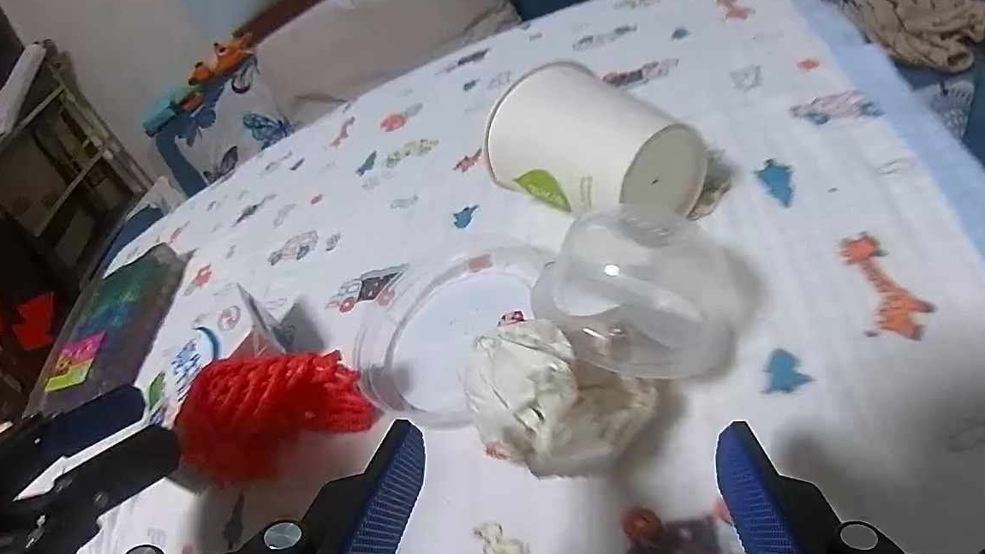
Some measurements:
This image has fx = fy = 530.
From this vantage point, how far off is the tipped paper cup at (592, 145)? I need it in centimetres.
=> From the viewpoint of this photo, the tipped paper cup at (592, 145) is 20.3 centimetres away.
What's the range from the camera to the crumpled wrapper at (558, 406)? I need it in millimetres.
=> Relative to the camera, the crumpled wrapper at (558, 406) sits at a depth of 135 millimetres.
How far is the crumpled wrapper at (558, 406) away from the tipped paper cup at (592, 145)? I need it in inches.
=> From the crumpled wrapper at (558, 406) to the tipped paper cup at (592, 145) it is 4.4 inches.
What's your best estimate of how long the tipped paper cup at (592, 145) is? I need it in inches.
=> The real-world length of the tipped paper cup at (592, 145) comes to approximately 4.0 inches.
